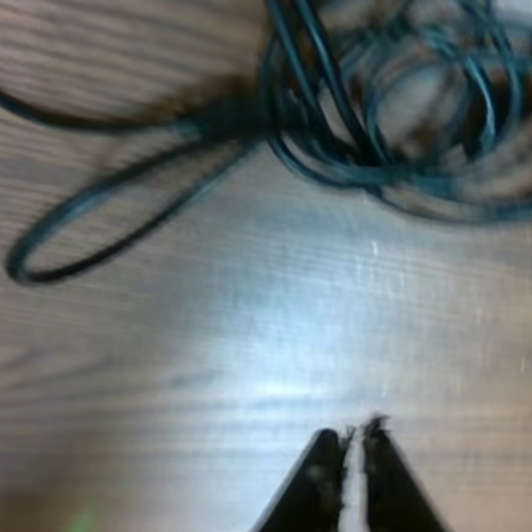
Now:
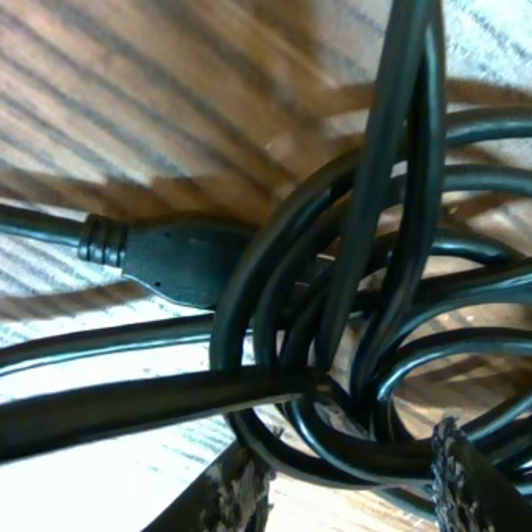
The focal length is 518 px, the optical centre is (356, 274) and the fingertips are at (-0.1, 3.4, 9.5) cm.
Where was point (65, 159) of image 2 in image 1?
[155, 87]
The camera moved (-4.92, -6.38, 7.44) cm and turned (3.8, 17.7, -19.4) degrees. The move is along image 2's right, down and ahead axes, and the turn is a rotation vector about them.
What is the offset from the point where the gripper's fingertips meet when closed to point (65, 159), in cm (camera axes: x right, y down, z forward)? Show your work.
Match in image 1: (155, 87)
Lens distortion: small
With the camera's turn undone = (155, 87) rotated by (-3.8, -17.7, 19.4) degrees = (37, 5)
Shift in y = 5 - 159 = -154 px
Pixels from centre = 5 - 274 = -269 px
Depth = (focal length · move down - pixels from centre · move ahead) / shift = (518 · (-6.38) - (-269) · 7.44) / (-154) = (-3304.84 - (-2001.36)) / (-154) = -1303.48 / (-154) = 8.5 cm
Right of the camera = (x - centre x) · depth / focal length = (65 - 356) · 8.5 / 518 = -4.8 cm
Down from the camera = (y - centre y) · depth / focal length = (159 - 274) · 8.5 / 518 = -1.9 cm
Offset = (right, down, depth) - fingertips = (-4.8, -1.9, 8.5) - (-0.1, 3.4, 9.5) = (-4.7, -5.3, -1.0) cm
Between the fingers? no
